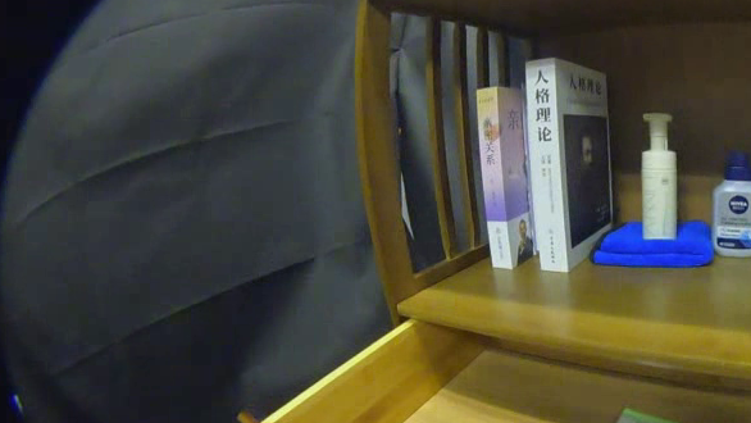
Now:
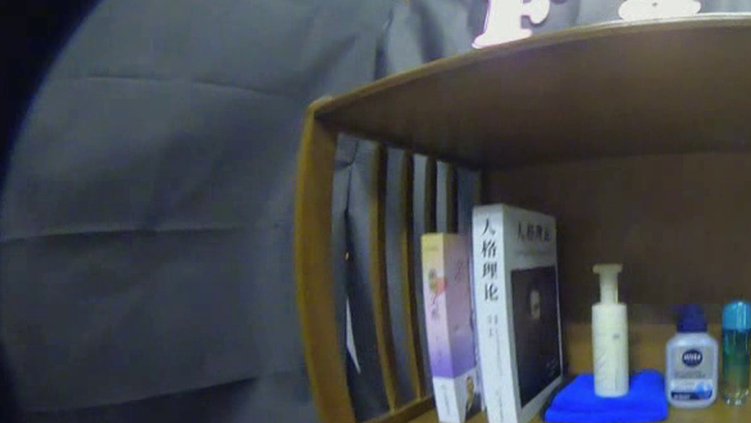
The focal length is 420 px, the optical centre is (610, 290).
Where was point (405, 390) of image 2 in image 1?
[460, 241]
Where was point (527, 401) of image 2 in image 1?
[577, 244]
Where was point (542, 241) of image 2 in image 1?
[593, 94]
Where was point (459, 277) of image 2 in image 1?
[513, 125]
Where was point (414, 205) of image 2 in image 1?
[467, 70]
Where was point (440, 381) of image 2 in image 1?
[494, 225]
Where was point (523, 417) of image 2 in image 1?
[573, 258]
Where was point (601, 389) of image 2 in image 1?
[649, 232]
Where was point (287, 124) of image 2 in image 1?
[332, 23]
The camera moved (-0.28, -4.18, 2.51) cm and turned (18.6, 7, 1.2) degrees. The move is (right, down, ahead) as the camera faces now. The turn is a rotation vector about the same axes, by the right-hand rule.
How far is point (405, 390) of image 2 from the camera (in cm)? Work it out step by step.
Match in image 1: (460, 241)
Lens distortion: too large to triangulate
Depth ≈ 44.8 cm
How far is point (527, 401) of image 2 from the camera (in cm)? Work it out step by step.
Match in image 1: (577, 244)
Lens distortion: too large to triangulate
Depth ≈ 43.7 cm
